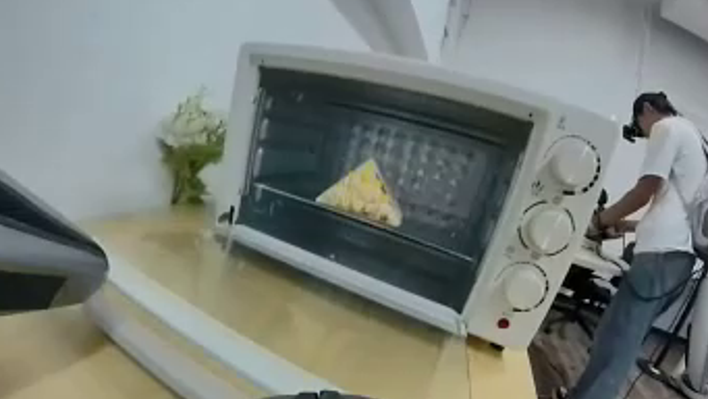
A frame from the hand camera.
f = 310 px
Hey, how wide's the white toaster oven located at (x=491, y=173) in m?
Answer: Around 0.254 m.
Could you estimate how far the white toaster oven located at (x=491, y=173) is from the camera in m?
Answer: Around 0.301 m.
